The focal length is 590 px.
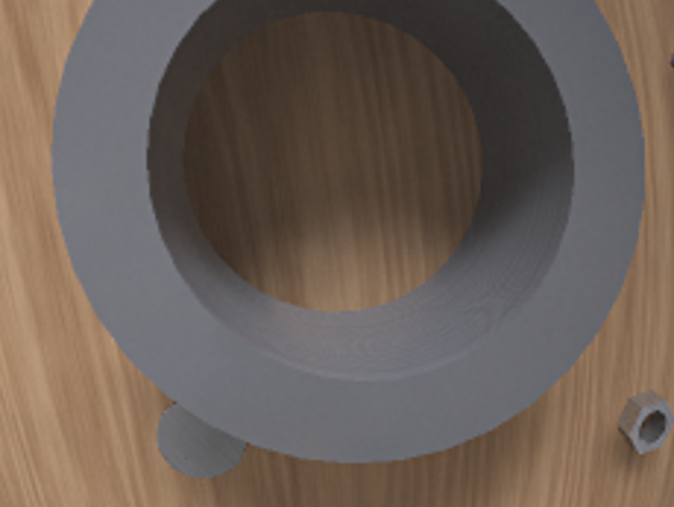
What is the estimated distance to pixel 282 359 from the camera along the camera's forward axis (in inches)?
4.14

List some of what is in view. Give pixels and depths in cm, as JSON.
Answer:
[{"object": "coin", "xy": [197, 443], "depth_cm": 15.2}, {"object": "nut", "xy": [652, 426], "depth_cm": 16.9}]

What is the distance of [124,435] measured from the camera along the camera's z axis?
0.151 meters

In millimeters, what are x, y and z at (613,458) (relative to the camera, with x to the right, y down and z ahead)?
(93, 61, 172)

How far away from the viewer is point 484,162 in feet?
0.488

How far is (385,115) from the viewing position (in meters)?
0.146

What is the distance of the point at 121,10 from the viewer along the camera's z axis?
0.090 m

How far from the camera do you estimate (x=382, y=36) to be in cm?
14.3

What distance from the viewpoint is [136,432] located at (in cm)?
15.1

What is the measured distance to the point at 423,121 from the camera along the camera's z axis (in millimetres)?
147
